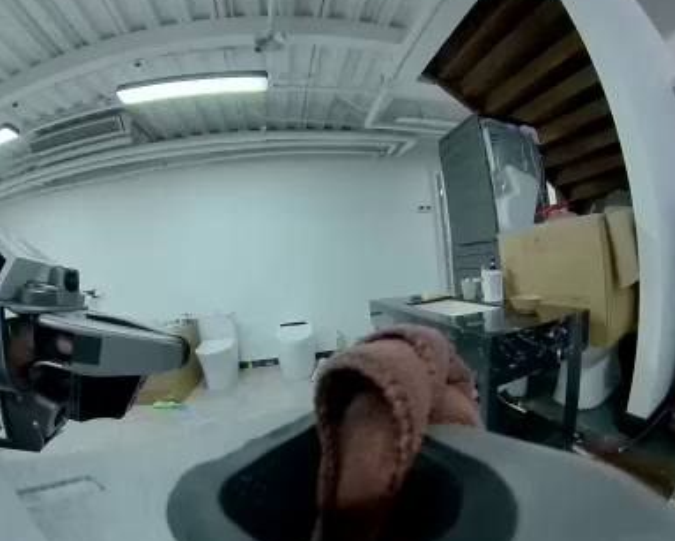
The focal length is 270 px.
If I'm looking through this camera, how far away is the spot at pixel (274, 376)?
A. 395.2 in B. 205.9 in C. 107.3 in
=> C.
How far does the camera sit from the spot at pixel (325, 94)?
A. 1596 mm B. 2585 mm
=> B.
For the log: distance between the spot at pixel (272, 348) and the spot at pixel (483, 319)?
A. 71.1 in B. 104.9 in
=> B.
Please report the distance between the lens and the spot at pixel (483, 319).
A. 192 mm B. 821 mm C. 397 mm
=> B.
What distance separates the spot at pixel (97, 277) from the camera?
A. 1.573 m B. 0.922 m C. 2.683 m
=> C.
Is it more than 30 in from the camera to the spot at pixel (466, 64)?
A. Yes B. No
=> A.
